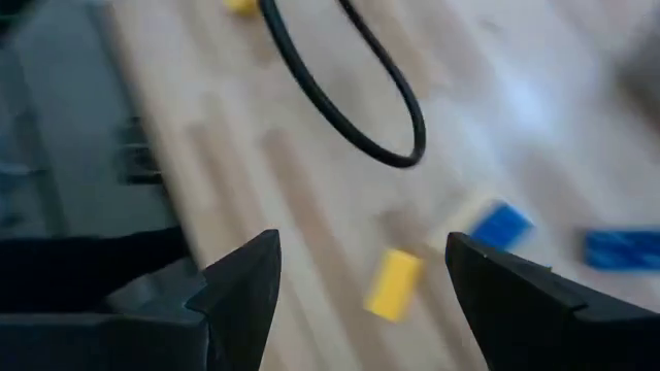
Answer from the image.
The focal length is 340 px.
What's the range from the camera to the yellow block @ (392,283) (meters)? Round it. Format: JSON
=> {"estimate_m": 0.31}
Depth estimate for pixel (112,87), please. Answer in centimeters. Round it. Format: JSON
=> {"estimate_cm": 51}
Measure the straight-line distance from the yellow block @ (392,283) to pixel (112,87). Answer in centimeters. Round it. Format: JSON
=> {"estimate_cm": 51}
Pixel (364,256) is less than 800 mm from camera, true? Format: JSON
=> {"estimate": true}
